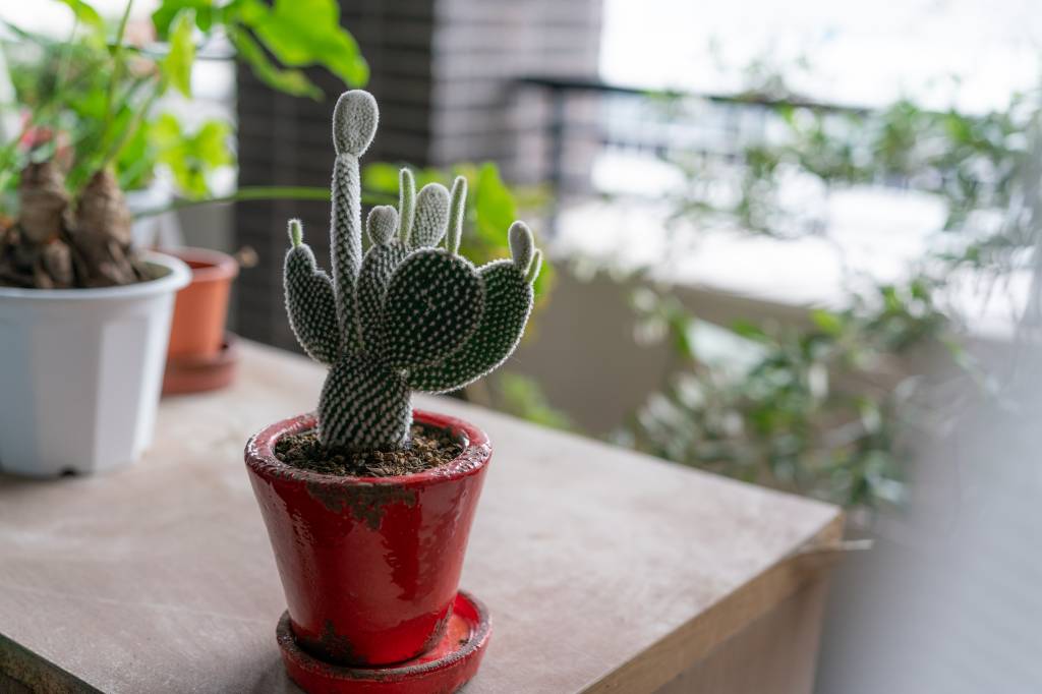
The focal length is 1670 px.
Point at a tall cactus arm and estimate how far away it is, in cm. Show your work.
Position in the image: (348, 200)
Opposite edges: (346, 346), (354, 90)
Apparent size = √((354 − 346)² + (346 − 90)²) = 256 px
True size ≈ 10.0 cm
Distance from the camera = focal length × true size ÷ apparent size = 1670 × 10.0 ÷ 256 = 65.2 cm
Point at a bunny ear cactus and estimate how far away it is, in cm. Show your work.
Position in the image: (400, 297)
Opposite edges: (369, 94), (400, 447)
Apparent size = √((400 − 369)² + (447 − 94)²) = 354 px
True size ≈ 13.8 cm
Distance from the camera = focal length × true size ÷ apparent size = 1670 × 13.8 ÷ 354 = 65.1 cm
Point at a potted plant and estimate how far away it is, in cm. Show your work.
Position in the image: (366, 428)
Opposite edges: (354, 679), (375, 103)
Apparent size = √((375 − 354)² + (679 − 103)²) = 576 px
True size ≈ 22.5 cm
Distance from the camera = focal length × true size ÷ apparent size = 1670 × 22.5 ÷ 576 = 65.2 cm
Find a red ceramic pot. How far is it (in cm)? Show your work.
Position in the image: (369, 546)
Opposite edges: (358, 664), (417, 410)
Apparent size = √((417 − 358)² + (664 − 410)²) = 261 px
True size ≈ 10.2 cm
Distance from the camera = focal length × true size ÷ apparent size = 1670 × 10.2 ÷ 261 = 65.3 cm
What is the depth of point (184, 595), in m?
0.751
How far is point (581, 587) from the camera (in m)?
0.779
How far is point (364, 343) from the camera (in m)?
0.652
